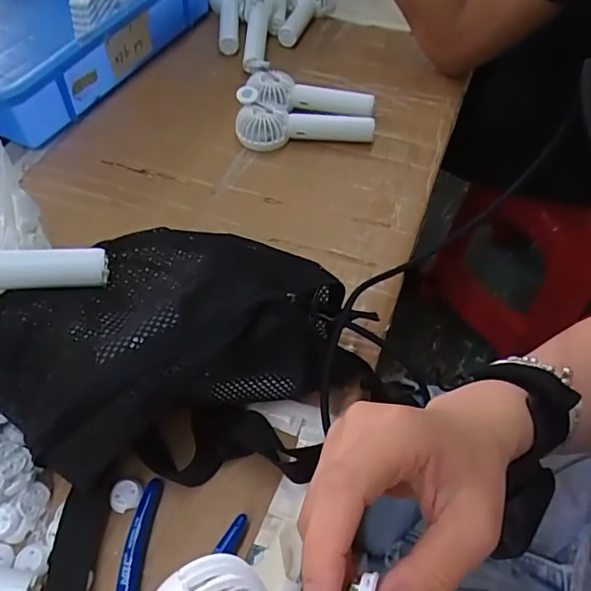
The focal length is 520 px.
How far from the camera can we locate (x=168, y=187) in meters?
0.515

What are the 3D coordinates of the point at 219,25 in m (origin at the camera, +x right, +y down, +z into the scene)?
(-0.100, -0.357, 0.691)

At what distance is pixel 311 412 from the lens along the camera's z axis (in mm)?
379

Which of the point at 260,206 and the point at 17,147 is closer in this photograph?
the point at 260,206

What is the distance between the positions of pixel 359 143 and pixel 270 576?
0.419 m

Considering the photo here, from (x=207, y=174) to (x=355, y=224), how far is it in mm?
159

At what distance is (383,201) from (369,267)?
0.088m

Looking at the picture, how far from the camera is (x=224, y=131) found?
1.865ft

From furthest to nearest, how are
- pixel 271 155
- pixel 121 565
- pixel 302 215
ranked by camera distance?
pixel 271 155, pixel 302 215, pixel 121 565

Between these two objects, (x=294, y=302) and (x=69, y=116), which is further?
(x=69, y=116)

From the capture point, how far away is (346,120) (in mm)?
551

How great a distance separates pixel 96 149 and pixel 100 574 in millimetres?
409

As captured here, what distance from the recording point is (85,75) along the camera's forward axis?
0.567m

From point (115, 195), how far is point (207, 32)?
1.039ft

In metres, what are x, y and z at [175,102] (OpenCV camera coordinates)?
(-0.137, -0.221, 0.599)

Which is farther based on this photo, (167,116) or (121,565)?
(167,116)

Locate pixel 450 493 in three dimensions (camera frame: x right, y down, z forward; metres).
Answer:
(0.060, 0.076, 0.202)

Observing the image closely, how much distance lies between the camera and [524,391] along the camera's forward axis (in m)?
0.272

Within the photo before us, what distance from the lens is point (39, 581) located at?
310 millimetres

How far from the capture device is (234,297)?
0.321 m

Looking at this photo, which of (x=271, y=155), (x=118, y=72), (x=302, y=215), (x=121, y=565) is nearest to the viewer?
(x=121, y=565)

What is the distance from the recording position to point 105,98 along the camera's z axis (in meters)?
0.602

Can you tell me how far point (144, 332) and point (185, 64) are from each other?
0.460 meters
